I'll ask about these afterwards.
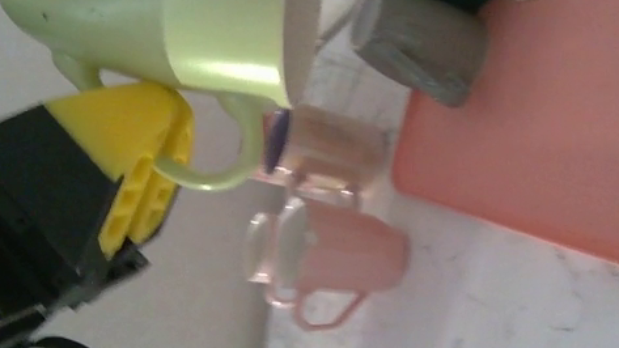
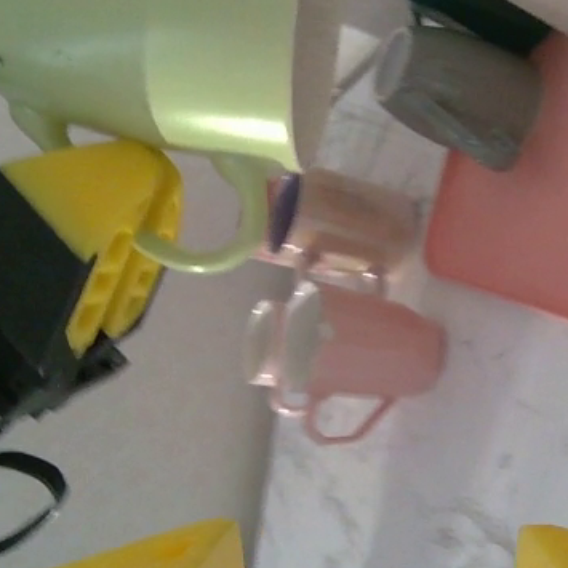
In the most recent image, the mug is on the right.
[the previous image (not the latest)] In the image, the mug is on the right.
